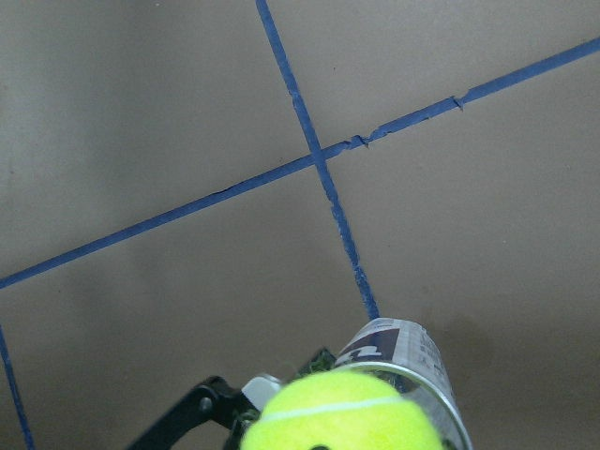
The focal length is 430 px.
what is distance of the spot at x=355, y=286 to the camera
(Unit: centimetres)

I'd estimate 38.4 centimetres.

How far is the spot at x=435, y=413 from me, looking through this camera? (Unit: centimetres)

About 18.6 centimetres from the camera.

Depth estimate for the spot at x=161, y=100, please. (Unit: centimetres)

About 42.5 centimetres from the camera.

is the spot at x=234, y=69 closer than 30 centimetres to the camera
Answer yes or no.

no

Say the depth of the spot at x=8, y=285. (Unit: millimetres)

Depth: 470 millimetres.

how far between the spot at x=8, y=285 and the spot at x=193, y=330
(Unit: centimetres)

Close to 22.3 centimetres.

